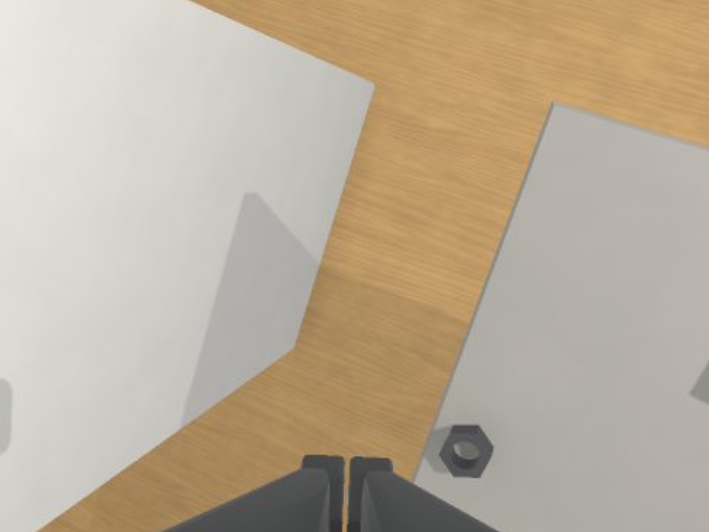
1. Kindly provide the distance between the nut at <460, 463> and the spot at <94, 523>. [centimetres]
151 centimetres.
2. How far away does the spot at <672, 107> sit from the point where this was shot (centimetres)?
117 centimetres.
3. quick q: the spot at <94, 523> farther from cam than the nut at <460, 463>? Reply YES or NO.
YES.
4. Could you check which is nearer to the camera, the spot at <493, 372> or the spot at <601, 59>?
The spot at <493, 372>.
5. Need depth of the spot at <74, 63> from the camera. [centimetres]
52 centimetres.
